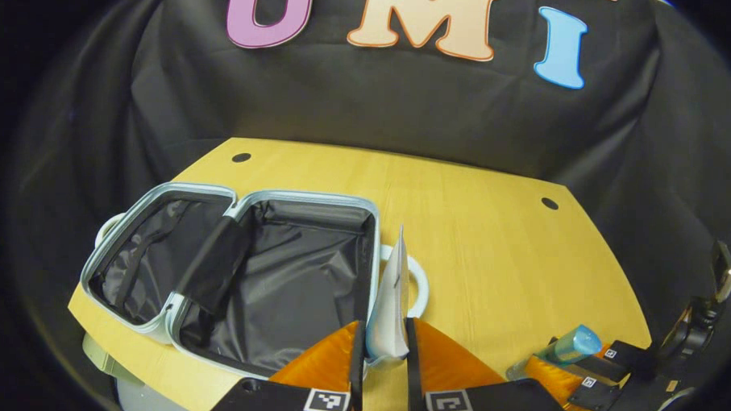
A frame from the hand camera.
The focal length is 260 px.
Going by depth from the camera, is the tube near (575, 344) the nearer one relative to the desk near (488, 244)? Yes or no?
Yes
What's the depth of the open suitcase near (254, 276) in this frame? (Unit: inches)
About 13.2 inches
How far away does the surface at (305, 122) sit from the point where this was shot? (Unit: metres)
About 0.652 metres
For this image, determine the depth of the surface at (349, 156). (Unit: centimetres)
About 66.9 centimetres
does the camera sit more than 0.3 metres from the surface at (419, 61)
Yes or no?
Yes
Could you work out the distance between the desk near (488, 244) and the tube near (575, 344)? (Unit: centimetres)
About 29.1 centimetres
